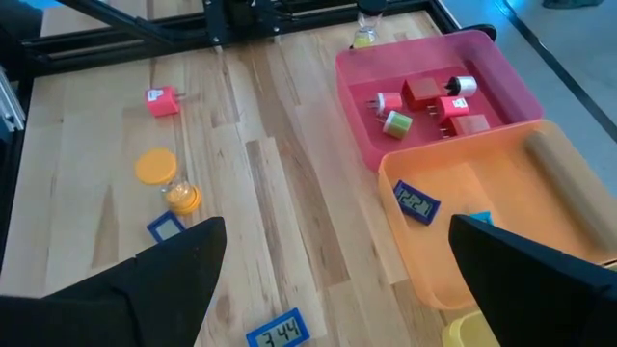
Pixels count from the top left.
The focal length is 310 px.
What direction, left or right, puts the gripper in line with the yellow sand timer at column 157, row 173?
Left
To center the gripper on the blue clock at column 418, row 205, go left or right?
Right
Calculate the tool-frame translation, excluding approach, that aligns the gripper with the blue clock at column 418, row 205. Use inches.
5.0 inches to the right, 5.1 inches down
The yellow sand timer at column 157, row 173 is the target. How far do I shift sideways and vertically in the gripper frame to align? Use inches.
7.0 inches to the left, 2.4 inches down
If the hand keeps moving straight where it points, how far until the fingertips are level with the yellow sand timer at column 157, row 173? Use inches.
About 8.4 inches
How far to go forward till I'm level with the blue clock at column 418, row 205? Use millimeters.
About 274 millimeters
